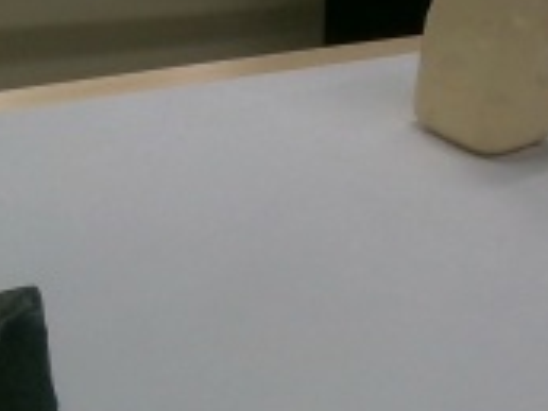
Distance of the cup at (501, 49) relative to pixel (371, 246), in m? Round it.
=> The distance is about 0.16 m.
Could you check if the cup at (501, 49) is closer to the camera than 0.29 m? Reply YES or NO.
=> NO
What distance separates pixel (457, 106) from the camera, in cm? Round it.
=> Roughly 45 cm from the viewpoint.
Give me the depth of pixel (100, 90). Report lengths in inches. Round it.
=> The camera is 21 in from pixel (100, 90).
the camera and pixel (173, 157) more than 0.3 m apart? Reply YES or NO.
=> YES
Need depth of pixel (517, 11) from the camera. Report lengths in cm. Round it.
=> I'd say 40 cm.
